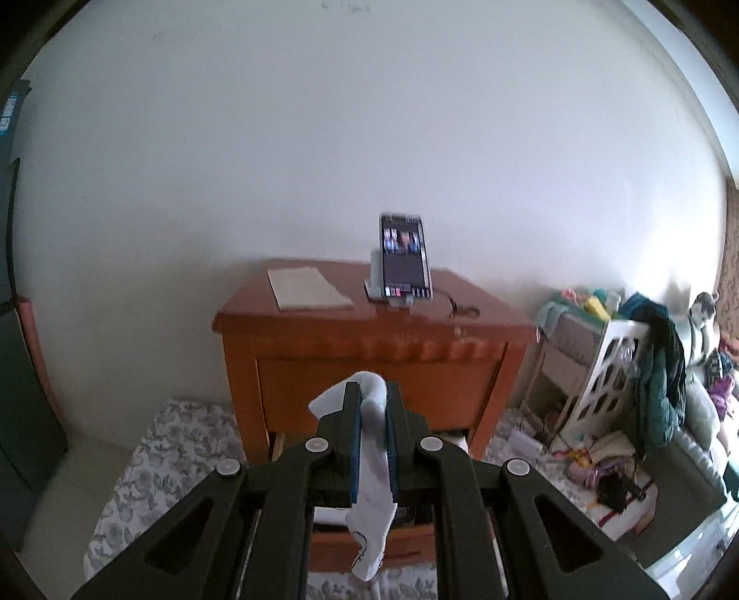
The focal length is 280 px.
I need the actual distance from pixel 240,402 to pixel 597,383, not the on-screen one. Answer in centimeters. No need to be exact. 98 centimeters.
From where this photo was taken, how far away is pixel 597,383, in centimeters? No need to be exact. 67 centimeters.
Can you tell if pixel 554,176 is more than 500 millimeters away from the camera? Yes.
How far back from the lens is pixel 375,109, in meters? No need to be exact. 0.59 meters.
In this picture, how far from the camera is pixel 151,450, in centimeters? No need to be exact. 57 centimeters.
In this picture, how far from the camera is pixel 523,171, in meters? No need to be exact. 0.68 meters.
